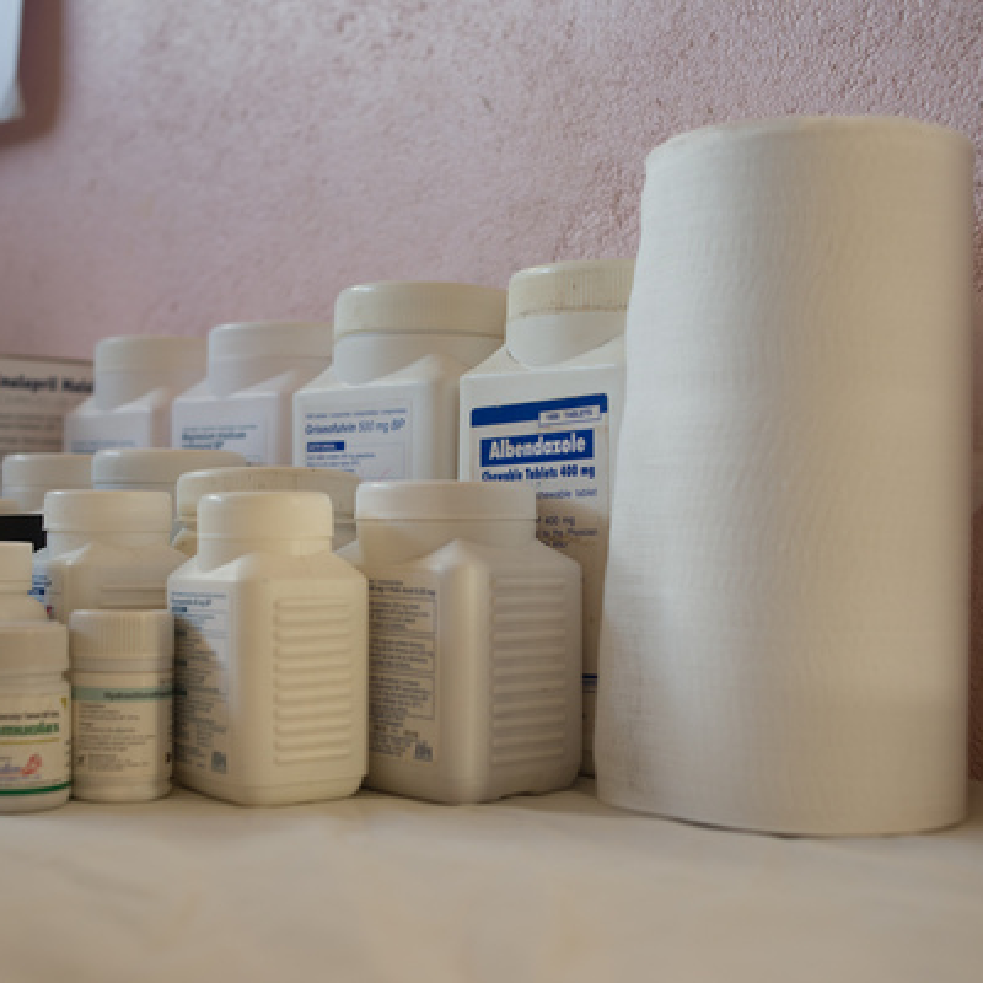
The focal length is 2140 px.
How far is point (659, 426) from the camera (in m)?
0.757
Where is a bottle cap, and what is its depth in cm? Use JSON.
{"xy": [269, 482], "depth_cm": 81.2}
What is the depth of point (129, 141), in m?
1.232
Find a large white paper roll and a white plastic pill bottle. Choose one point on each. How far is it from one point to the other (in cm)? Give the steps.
Large white paper roll: pixel (797, 482), depth ≈ 72.9 cm
White plastic pill bottle: pixel (559, 419), depth ≈ 82.6 cm
Difference in the image plane ≈ 7.8 cm
Depth difference = 82.6 - 72.9 = 9.7 cm
Total distance = sqrt(difference in the image plane^2 + depth difference^2) = sqrt(7.8^2 + 9.7^2) = 12.4 cm
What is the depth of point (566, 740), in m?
0.801
